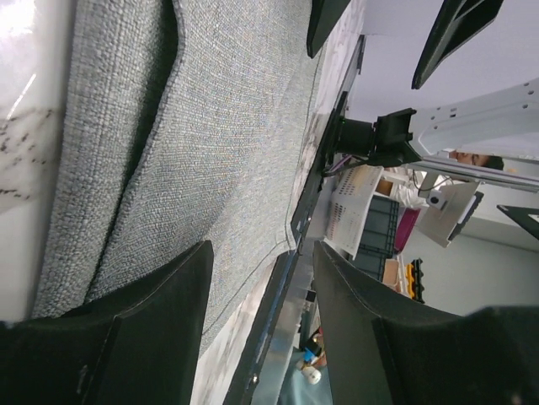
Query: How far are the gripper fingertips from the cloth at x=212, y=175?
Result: around 1.5 in
